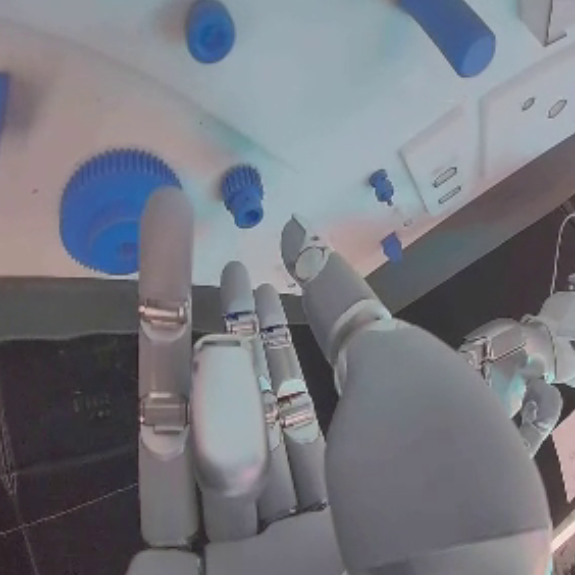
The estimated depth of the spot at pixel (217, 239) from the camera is 19.0 cm.
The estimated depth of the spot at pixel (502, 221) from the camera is 40.0 cm.
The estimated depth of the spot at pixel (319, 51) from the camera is 10.1 cm.
